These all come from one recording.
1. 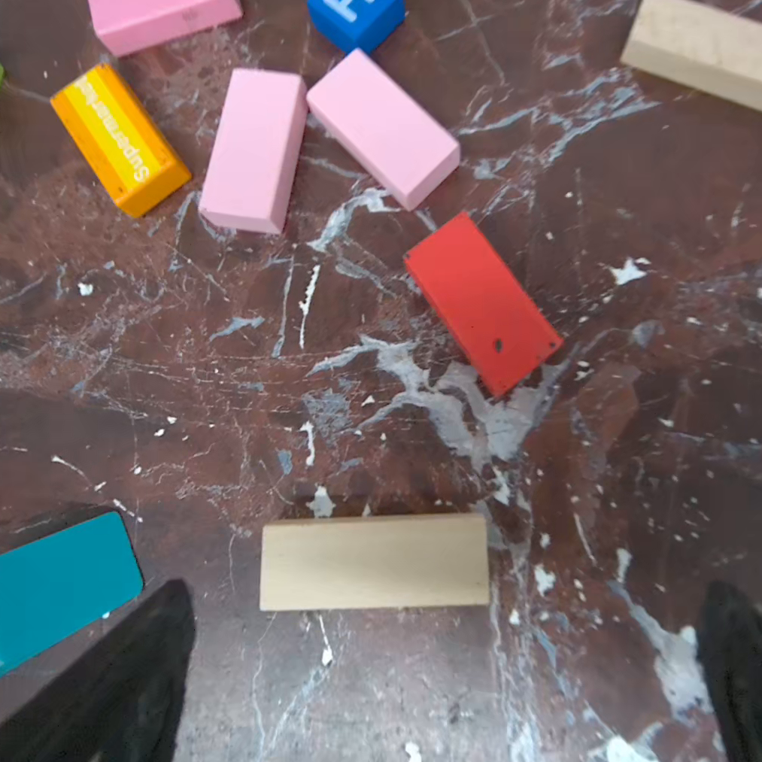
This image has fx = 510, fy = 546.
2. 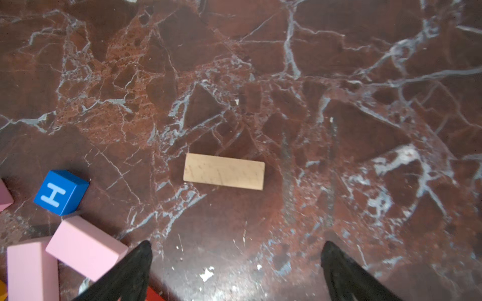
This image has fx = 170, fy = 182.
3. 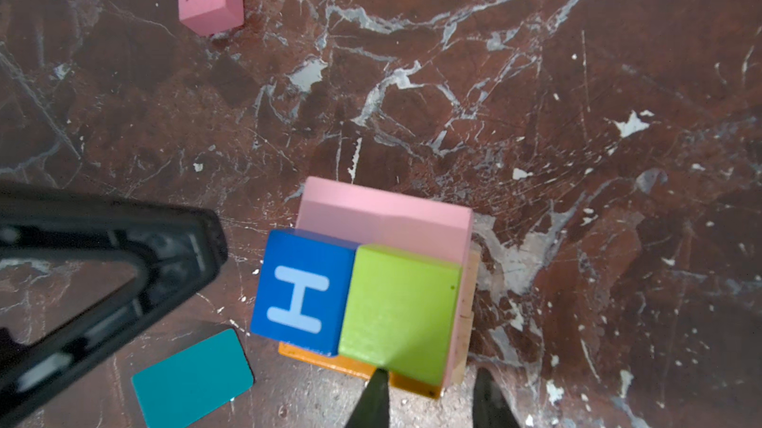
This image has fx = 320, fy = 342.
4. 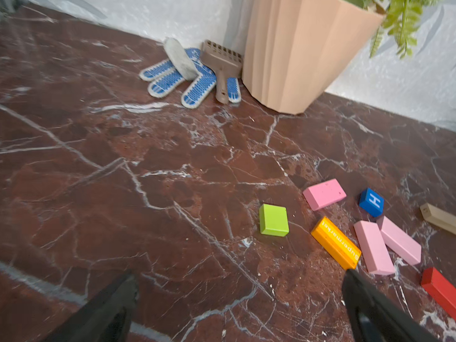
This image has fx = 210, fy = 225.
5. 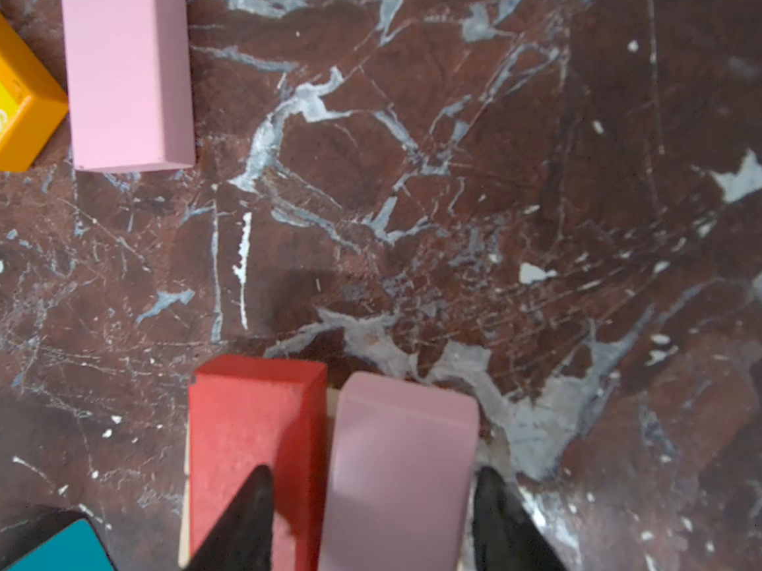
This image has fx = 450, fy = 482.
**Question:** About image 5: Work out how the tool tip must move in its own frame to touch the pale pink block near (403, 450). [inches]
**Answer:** Right: 0.3 inches / up: 0.2 inches / forward: 0.1 inches.

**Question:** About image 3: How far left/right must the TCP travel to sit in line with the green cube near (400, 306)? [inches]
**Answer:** Left: 0.3 inches.

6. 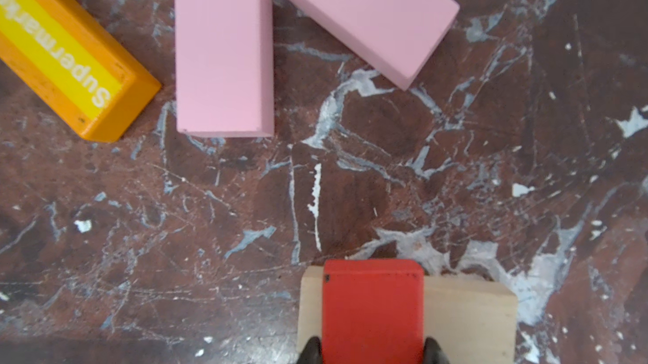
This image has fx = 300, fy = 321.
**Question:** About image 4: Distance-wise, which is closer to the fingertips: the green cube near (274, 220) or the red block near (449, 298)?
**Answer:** The green cube.

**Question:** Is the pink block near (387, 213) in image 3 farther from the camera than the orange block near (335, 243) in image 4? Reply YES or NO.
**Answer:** NO.

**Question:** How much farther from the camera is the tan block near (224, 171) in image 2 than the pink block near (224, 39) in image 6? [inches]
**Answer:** 2.4 inches.

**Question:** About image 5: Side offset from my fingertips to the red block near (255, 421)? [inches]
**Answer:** Left: 1.0 inches.

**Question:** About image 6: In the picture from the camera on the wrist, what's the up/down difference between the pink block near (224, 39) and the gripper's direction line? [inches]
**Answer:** Up: 3.2 inches.

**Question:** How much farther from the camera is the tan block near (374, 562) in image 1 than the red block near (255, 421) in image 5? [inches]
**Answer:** 2.7 inches.

